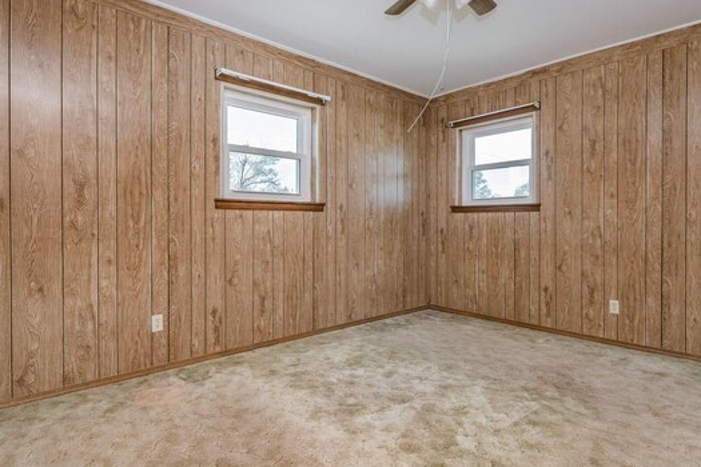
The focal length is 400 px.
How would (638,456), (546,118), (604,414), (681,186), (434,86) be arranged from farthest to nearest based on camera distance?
(434,86)
(546,118)
(681,186)
(604,414)
(638,456)

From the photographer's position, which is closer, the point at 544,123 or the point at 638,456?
the point at 638,456

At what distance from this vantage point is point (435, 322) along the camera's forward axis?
4140 mm

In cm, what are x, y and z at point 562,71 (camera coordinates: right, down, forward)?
(196, -150, 357)

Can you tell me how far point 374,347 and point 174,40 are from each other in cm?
275

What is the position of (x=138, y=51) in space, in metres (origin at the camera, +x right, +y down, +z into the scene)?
(-1.41, -1.22, 2.78)

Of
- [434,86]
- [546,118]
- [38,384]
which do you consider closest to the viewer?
[38,384]

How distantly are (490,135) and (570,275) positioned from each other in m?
1.71

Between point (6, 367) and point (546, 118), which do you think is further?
point (546, 118)

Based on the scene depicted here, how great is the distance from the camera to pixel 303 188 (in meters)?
3.73

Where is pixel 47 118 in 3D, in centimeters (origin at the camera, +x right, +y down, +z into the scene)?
(-177, -68, 249)

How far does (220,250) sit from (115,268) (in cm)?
70

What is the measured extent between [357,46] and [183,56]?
1.37 m

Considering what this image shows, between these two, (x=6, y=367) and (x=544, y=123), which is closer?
(x=6, y=367)

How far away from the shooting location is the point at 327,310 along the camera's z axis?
12.7 feet

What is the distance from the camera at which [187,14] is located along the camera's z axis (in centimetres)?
295

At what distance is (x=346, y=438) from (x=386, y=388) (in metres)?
0.62

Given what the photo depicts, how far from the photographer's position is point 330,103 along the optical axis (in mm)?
3837

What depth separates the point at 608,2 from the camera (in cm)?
258

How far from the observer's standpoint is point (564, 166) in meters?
3.59

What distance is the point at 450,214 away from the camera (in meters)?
4.56

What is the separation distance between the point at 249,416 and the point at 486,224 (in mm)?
3029

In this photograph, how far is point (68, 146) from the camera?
2.55 m
